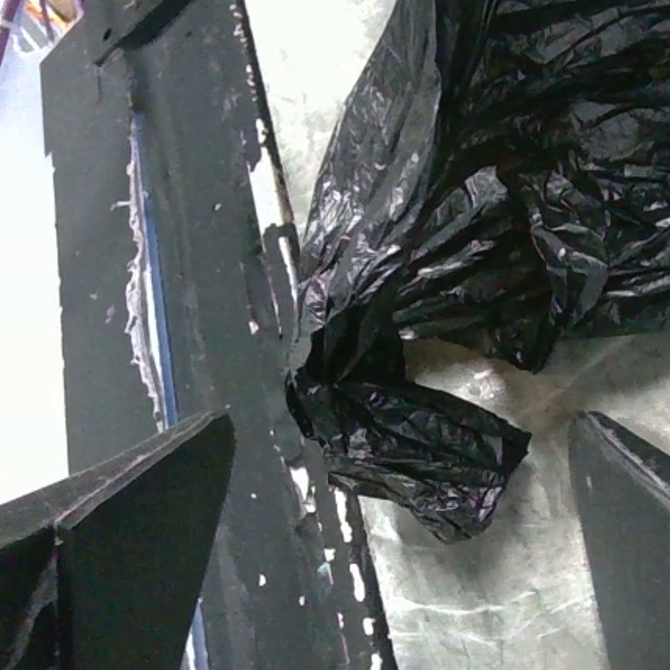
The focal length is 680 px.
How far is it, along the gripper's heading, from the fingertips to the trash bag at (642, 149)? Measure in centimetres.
Along where the gripper points, the separation between its tips and the trash bag at (642, 149) is 4.2cm.
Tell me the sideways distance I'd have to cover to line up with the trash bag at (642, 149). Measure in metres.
The arm's lateral step to align the jaws with the trash bag at (642, 149) is 0.051m right.
